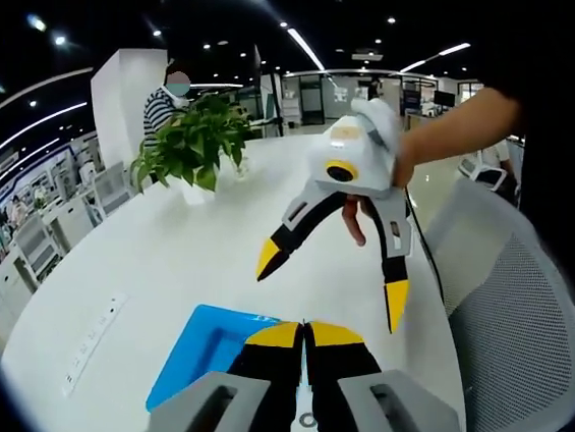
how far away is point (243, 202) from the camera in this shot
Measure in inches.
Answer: Around 25.2 inches
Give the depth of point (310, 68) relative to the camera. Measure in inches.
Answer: Around 197.1 inches
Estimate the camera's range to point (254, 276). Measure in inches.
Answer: Around 14.3 inches
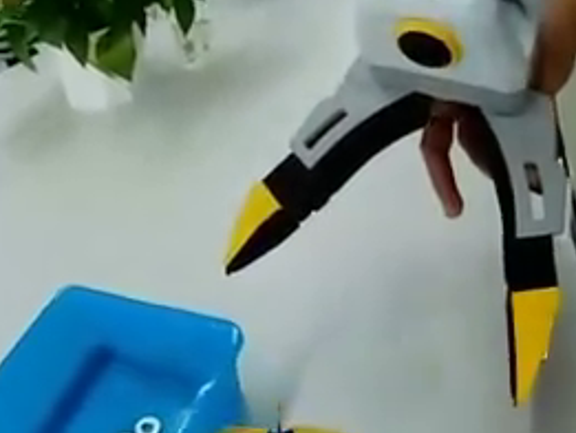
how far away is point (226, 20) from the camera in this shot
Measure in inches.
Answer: Around 47.2 inches
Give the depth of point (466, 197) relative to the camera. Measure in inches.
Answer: Around 16.3 inches
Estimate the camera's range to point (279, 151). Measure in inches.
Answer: Around 20.1 inches
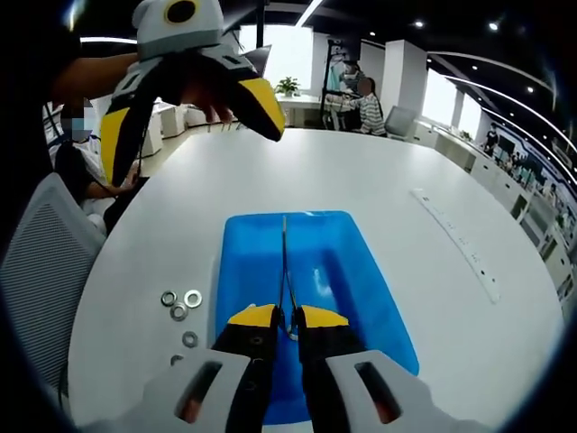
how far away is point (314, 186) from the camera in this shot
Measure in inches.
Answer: Around 13.1 inches
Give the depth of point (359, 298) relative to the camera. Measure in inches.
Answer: Around 6.0 inches
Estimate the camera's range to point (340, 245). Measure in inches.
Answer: Around 7.7 inches
